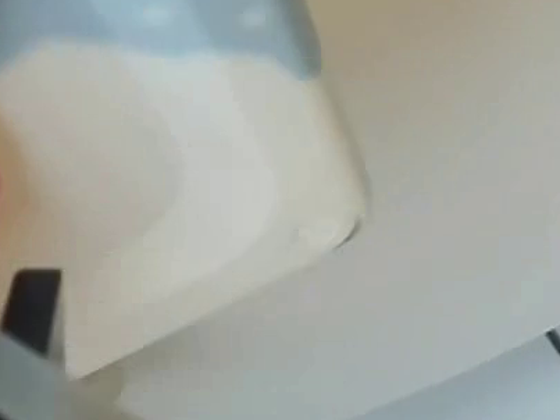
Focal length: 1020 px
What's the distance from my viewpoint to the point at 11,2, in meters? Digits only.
0.212
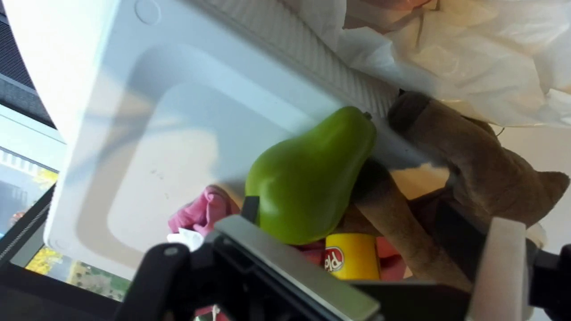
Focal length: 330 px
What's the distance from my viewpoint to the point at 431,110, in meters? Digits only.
0.201
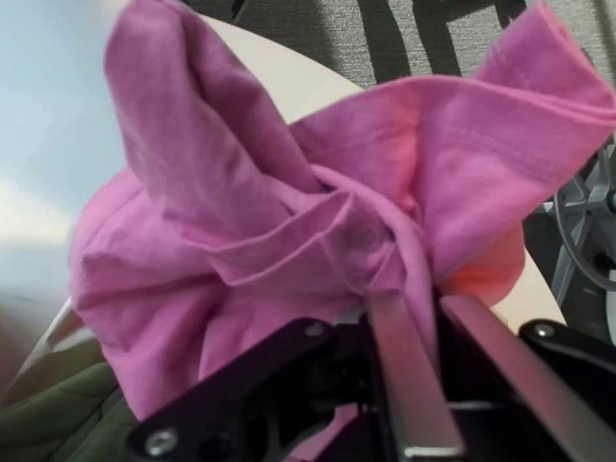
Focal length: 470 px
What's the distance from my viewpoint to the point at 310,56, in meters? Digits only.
1.253
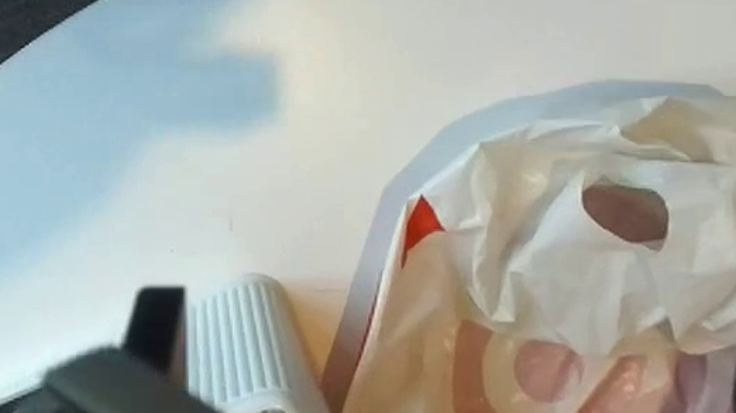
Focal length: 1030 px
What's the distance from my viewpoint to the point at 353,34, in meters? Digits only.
0.584
